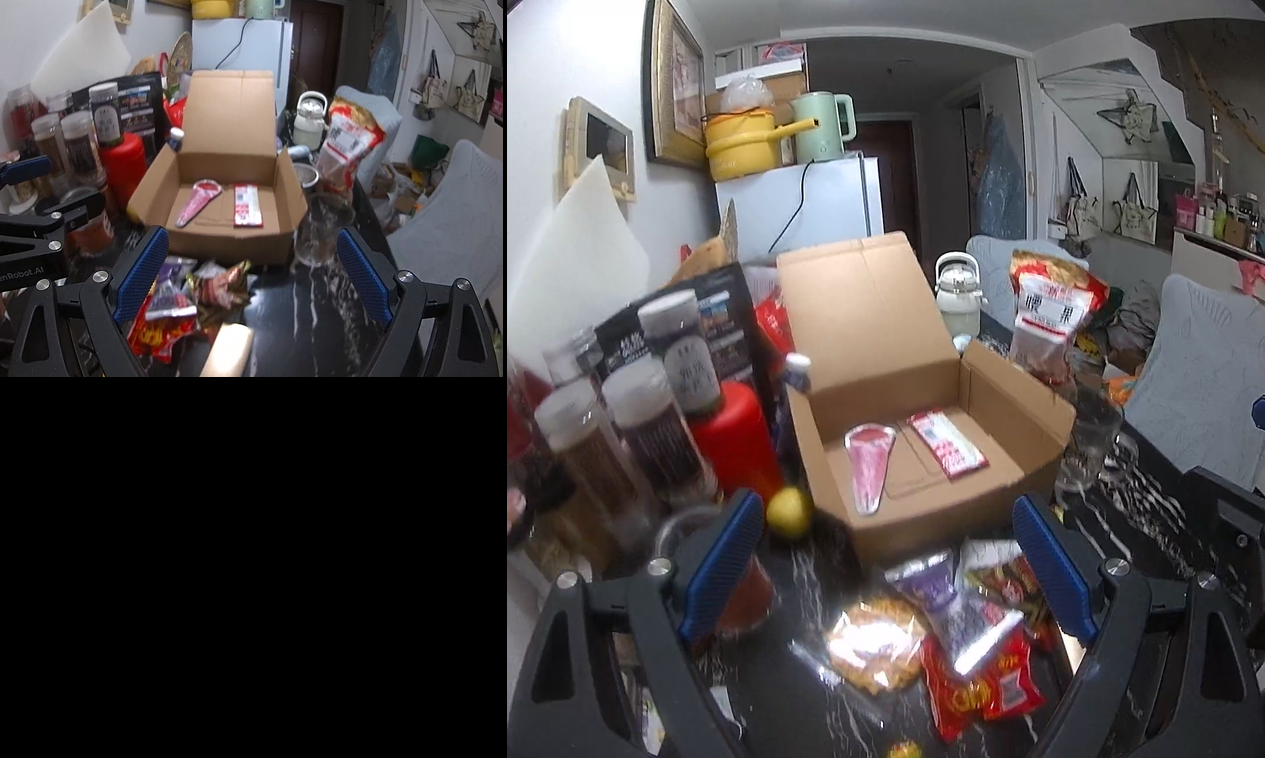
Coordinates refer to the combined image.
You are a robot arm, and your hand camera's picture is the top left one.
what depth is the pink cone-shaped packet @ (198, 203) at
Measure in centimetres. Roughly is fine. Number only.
49
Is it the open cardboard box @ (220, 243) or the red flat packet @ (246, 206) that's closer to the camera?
open cardboard box
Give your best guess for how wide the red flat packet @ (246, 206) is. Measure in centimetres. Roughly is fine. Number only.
5
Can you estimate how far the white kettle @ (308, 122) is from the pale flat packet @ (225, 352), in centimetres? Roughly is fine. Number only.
65
